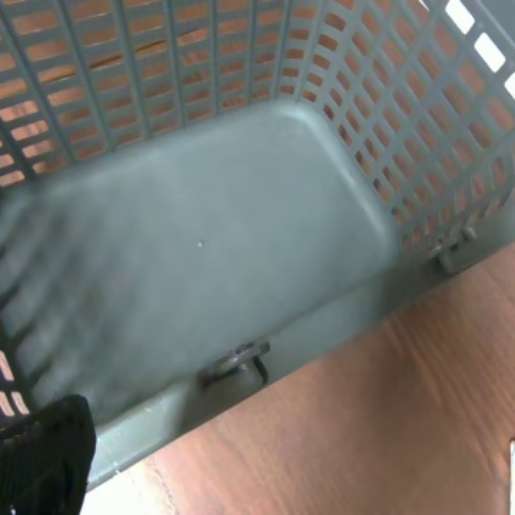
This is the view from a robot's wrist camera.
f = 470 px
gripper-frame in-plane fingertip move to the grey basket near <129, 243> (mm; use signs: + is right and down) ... -166, 107
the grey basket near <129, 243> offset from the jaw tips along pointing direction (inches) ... 12.8
